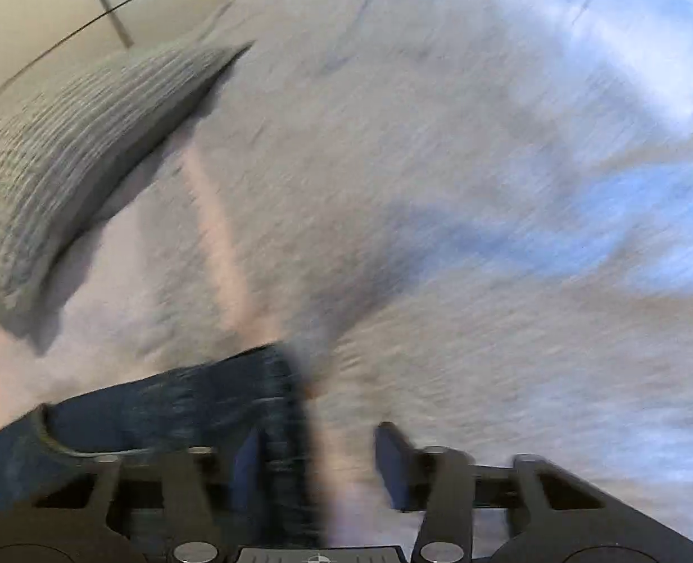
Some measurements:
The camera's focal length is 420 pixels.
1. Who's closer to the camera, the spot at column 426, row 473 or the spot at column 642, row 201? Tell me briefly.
The closer one is the spot at column 426, row 473.
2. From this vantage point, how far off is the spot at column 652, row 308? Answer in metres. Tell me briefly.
The spot at column 652, row 308 sits about 0.133 meters away.
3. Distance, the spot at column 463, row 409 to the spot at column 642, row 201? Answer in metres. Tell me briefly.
0.136 meters
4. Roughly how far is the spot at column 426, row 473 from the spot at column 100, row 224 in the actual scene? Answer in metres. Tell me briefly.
Around 0.326 meters.
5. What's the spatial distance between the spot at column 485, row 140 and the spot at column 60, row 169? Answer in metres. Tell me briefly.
Around 0.319 meters.
